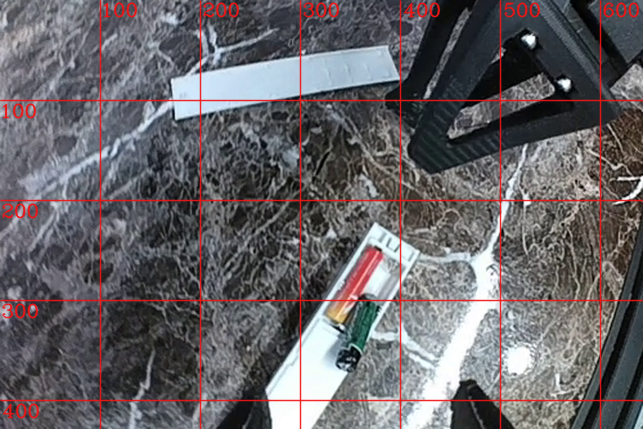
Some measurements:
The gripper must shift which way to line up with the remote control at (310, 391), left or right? left
